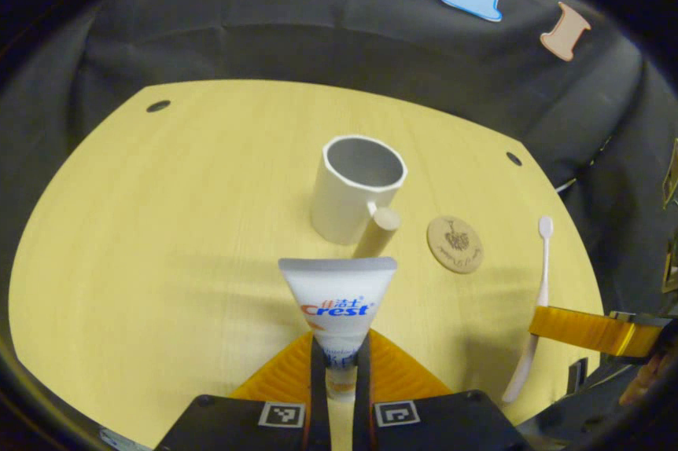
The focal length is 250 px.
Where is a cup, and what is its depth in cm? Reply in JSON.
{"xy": [356, 187], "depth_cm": 20.8}
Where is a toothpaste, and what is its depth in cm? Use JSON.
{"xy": [338, 303], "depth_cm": 9.1}
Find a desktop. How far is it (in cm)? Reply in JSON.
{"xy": [152, 256], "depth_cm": 22.0}
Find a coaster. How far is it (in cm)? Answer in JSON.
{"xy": [455, 243], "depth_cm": 32.1}
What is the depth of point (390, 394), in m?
0.08
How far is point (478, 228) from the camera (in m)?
0.35
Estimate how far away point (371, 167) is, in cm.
26.5
